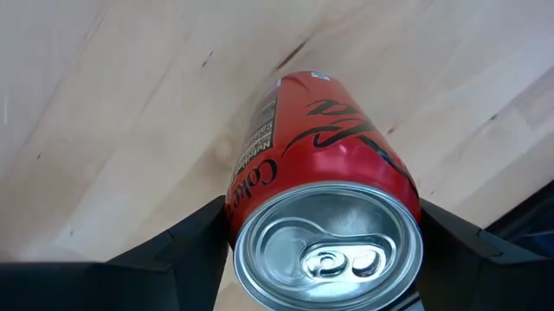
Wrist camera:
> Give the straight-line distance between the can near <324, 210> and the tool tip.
0.037 metres
